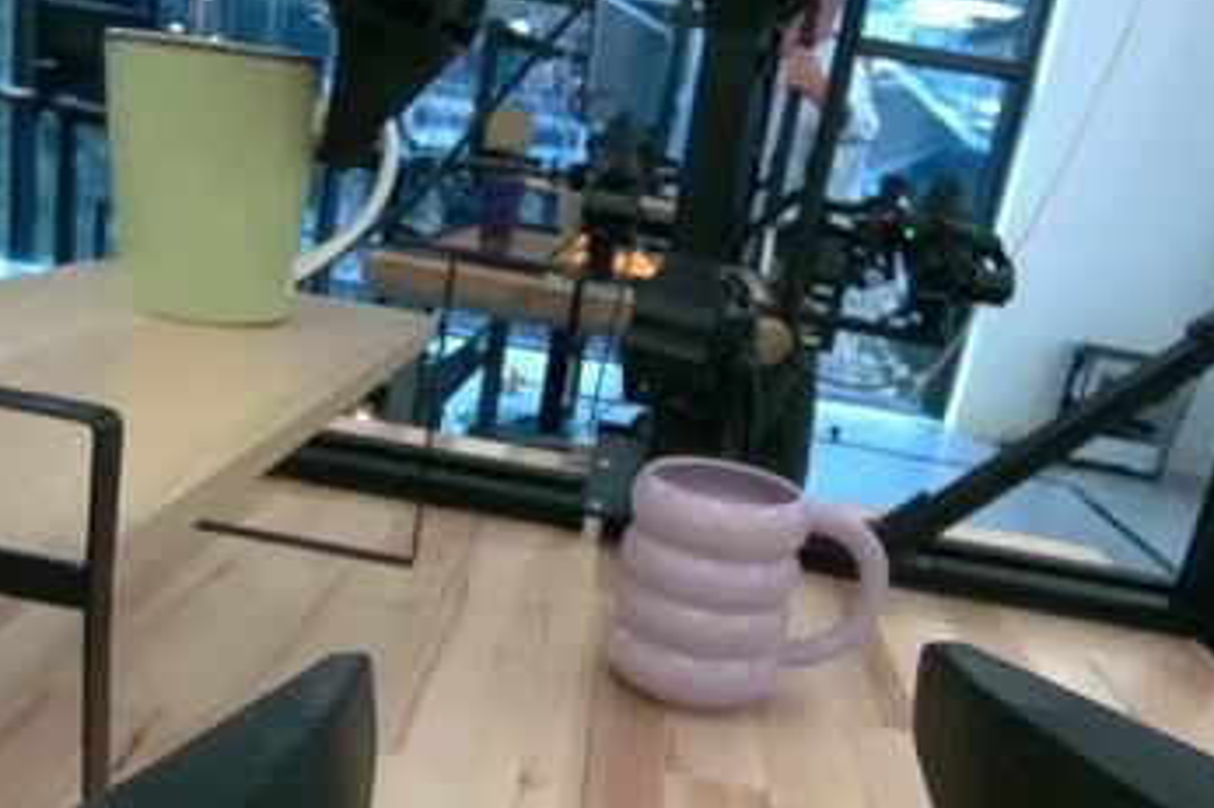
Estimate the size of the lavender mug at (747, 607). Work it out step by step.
Real span ~ 11.6 cm
Endpoints: (730, 704), (772, 477)
Span in pixels = sqrt((772 - 730)**2 + (704 - 477)**2) = 231 px
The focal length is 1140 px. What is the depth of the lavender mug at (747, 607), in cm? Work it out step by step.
Depth = focal length * real span / span in pixels = 1140 * 11.6 / 231 = 57.2 cm
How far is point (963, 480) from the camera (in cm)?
77.0
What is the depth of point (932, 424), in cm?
417.9
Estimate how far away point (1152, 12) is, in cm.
390.3
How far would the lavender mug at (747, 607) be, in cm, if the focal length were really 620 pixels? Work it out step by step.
Depth = focal length * real span / span in pixels = 620 * 11.6 / 231 = 31.1 cm
